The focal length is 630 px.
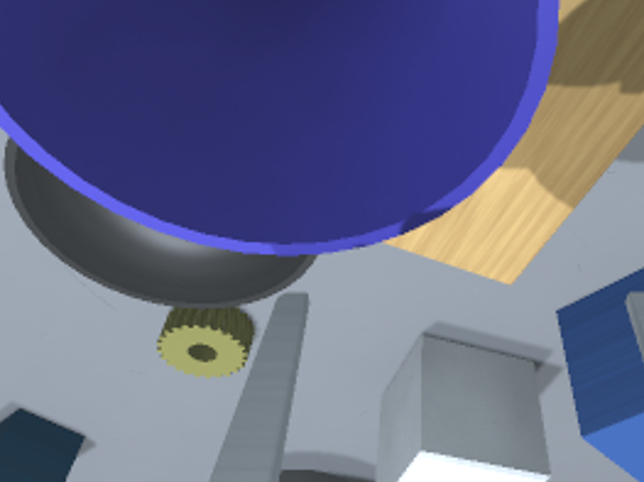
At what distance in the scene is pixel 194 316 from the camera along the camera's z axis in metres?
0.27

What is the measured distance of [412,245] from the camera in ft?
0.65

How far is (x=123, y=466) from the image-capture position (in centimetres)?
38.3

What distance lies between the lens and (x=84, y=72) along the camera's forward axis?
0.12 m

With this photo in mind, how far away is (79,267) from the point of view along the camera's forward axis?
240 millimetres

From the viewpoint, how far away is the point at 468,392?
262mm

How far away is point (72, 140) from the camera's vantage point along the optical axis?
11.8 cm

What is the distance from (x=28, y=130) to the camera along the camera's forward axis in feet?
0.37

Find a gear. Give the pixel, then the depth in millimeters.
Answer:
(206, 329), 268 millimeters
